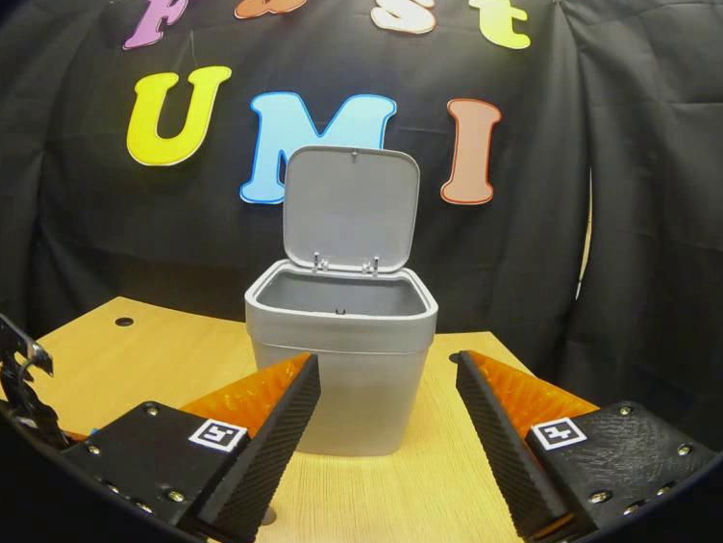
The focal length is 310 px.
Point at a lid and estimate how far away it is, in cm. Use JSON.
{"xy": [349, 185], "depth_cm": 42.6}
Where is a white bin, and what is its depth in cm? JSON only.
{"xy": [340, 305], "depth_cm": 46.6}
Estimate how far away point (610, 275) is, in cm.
62.3
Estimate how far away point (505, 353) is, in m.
0.684
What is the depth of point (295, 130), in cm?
64.3
